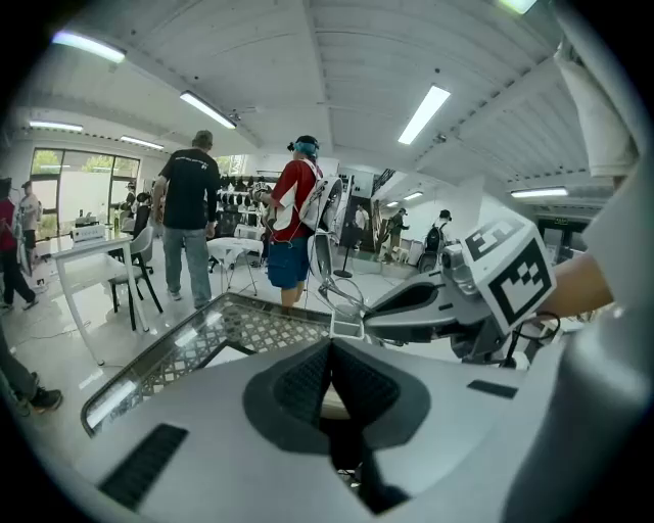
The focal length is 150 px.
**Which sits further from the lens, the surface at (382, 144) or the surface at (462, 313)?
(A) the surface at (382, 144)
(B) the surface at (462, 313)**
A

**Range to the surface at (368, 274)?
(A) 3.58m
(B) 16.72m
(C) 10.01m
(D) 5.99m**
A

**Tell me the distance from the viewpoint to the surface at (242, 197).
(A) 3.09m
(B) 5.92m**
A

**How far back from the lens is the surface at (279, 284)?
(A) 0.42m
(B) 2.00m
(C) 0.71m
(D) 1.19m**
D

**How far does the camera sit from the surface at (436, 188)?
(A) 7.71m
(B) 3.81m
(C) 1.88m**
B

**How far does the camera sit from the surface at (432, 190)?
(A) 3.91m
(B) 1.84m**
A

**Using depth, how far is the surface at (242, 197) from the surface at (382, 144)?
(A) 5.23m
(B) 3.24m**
B

